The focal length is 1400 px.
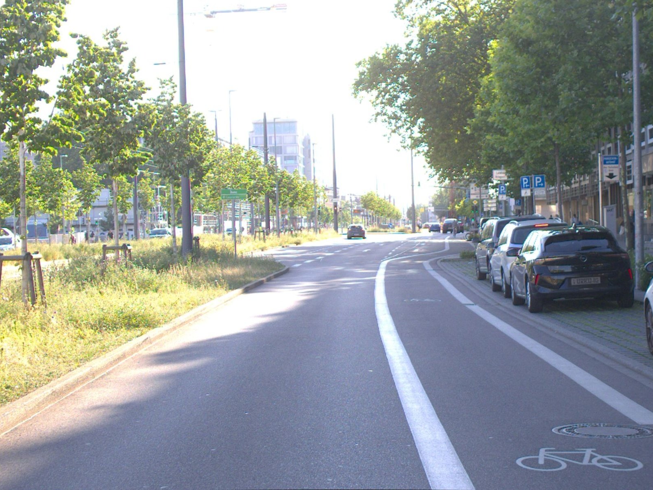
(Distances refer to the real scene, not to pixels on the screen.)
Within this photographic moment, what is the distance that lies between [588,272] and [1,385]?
12.9 meters

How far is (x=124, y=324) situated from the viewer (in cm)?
1978

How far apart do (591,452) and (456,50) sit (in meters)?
64.7

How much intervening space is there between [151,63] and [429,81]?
43785 mm

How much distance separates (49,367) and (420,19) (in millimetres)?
62261

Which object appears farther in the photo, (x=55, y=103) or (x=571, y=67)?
(x=571, y=67)

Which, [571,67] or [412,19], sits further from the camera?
[412,19]

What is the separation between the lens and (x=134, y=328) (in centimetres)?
1976

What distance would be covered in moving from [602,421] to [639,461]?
75.7 inches

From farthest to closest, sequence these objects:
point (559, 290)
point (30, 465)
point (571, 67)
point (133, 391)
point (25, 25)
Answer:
point (571, 67), point (559, 290), point (25, 25), point (133, 391), point (30, 465)

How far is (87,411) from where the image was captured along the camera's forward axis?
469 inches

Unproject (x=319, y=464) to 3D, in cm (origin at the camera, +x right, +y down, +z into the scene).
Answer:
(-5, 144, 923)

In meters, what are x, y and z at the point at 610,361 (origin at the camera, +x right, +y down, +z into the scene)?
(3.24, 1.32, 15.92)

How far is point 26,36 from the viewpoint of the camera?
21.7m

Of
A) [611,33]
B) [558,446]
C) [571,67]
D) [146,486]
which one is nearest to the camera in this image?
[146,486]

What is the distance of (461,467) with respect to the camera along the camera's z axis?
8.97 m

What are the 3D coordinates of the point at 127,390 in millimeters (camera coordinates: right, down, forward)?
(-1910, 1393, 13464)

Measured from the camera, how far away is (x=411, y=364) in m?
15.7

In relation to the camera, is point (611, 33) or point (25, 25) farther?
point (611, 33)

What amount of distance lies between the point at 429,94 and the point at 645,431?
64.6 meters

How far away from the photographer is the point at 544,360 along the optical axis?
16.0 metres

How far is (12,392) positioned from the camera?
41.1 feet

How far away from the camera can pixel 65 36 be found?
69.1 feet
